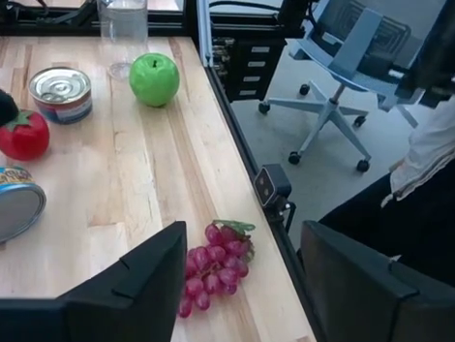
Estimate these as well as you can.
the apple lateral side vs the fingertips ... Left
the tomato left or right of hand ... Left
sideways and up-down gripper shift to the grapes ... 2 cm to the left, 15 cm down
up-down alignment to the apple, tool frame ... 3 cm up
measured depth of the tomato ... 38 cm
